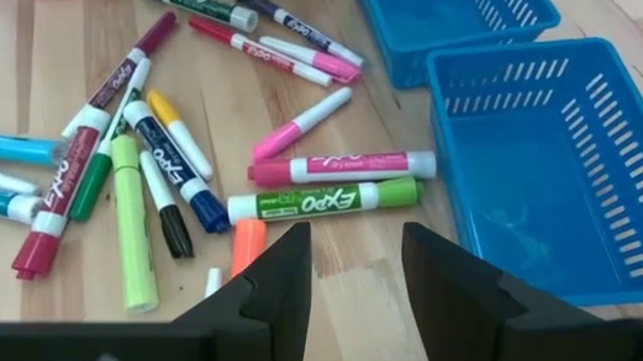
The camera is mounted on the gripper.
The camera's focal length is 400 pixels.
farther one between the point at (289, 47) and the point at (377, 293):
The point at (289, 47).
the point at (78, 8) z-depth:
35.6 cm.
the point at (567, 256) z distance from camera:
23.9 cm.
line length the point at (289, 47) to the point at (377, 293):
19.6 cm.
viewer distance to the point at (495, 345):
6.1 cm.
